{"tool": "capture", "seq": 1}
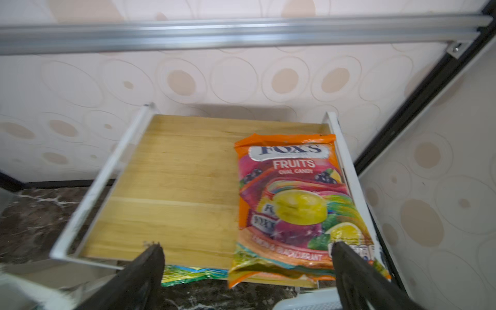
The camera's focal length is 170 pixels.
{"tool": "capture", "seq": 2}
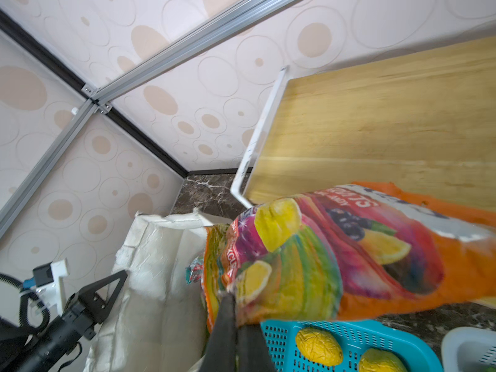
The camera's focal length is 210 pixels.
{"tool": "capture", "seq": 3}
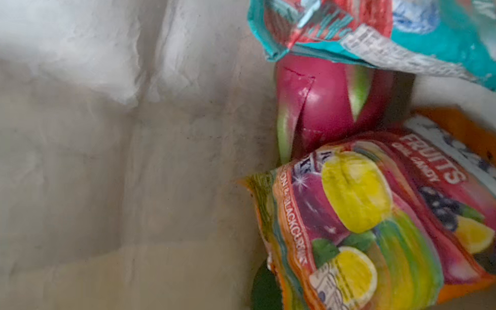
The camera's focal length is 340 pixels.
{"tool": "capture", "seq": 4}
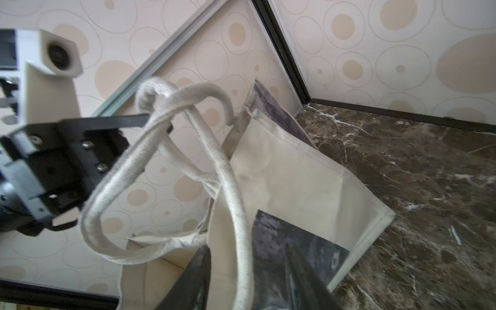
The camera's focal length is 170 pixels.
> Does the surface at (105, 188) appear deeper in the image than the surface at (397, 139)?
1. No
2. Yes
1
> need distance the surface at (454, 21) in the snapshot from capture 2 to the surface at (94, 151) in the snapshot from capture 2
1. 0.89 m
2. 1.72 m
1
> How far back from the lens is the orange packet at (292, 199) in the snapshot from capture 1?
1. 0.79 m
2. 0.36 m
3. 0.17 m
3
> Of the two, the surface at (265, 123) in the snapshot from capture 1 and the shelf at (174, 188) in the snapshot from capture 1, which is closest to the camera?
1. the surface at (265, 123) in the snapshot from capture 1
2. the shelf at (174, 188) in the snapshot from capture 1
2
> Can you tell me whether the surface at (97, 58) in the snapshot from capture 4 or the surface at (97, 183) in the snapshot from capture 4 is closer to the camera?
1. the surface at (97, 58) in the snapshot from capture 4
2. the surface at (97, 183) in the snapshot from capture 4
2
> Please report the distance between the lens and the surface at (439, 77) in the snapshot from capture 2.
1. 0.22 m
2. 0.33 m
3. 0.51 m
1
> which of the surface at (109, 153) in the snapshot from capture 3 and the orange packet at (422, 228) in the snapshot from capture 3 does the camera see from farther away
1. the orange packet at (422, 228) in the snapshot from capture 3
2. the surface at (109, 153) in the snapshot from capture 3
2
